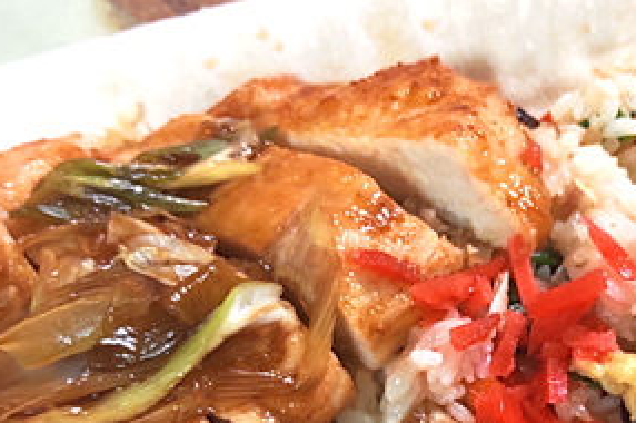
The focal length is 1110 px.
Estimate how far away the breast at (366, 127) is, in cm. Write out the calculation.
Edge pixels: (241, 84), (551, 231)
True size ≈ 8.7 cm
Size in pixels = √((551 − 241)² + (231 − 84)²) = 343 px
Distance from the camera = focal length × true size ÷ size in pixels = 1110 × 8.7 ÷ 343 = 28.2 cm
